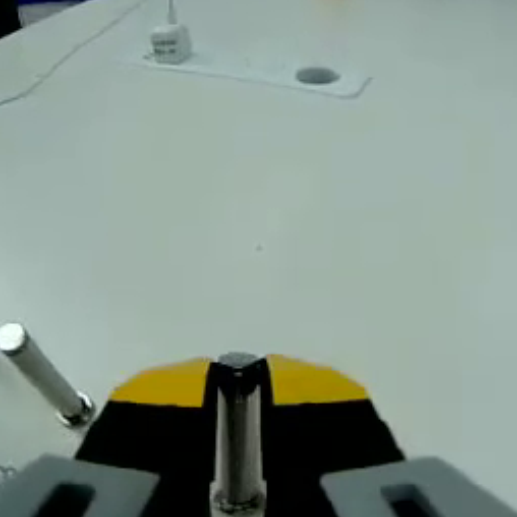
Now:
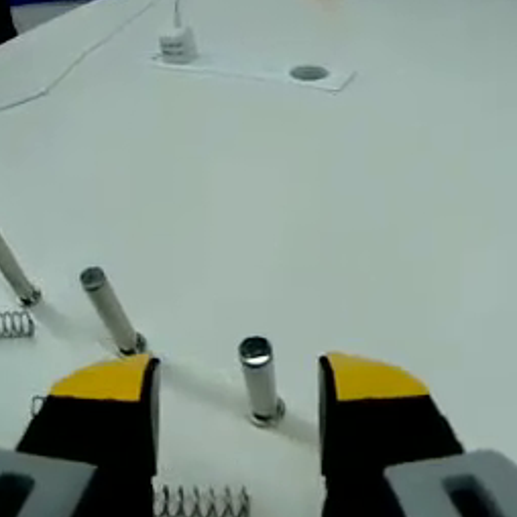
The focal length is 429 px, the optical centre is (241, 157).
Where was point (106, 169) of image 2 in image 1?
[76, 183]
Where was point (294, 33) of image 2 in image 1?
[301, 33]
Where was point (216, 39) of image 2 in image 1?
[217, 39]
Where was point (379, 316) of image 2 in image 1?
[389, 390]
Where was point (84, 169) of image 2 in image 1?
[52, 182]
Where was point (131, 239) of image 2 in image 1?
[91, 271]
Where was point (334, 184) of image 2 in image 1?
[341, 211]
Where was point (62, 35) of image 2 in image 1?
[51, 33]
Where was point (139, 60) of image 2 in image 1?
[131, 59]
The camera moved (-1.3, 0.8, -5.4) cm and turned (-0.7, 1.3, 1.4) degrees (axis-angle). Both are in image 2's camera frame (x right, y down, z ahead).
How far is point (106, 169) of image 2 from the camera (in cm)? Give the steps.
Same point in image 1: (76, 183)
Lens distortion: too large to triangulate
Depth by eye ≈ 34.2 cm
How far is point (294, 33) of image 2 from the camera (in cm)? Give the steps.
Same point in image 1: (301, 33)
Lens distortion: small
With the camera's turn undone = (301, 33) rotated by (0.7, -1.3, -1.4) degrees = (288, 26)
Parallax in y = 26 - 33 = -7 px, too small to triangulate
Depth by eye ≈ 57.6 cm
